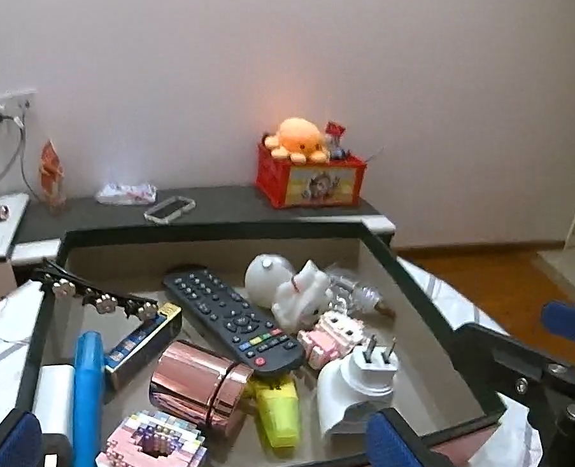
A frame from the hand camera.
What's the length of the vector from the spot at column 523, row 362 to the spot at column 86, row 266 (meters)? Roughly is fine.
0.32
how far away is the spot at column 205, row 165 from the camera in this shot
(Unit: meters) Roughly is fine.
1.32
Report the depth value at the spot at column 523, row 362. (Unit: meters) Roughly is fine.
0.11
Would you say the spot at column 316, row 318 is behind the spot at column 193, row 86, depth-wise, from the camera's view? (yes/no)
No.
Give me the direct distance from the spot at column 316, row 318 to the spot at column 169, row 224. (Unit: meters) Roughly is fine.
0.15
Camera-wise, the spot at column 169, row 224 or the spot at column 248, row 205, which is closer?
spot at column 169, row 224
Work out how far the spot at column 193, row 86 is from the spot at column 205, row 165. (Unit: meters) Roughly is fine.
0.28
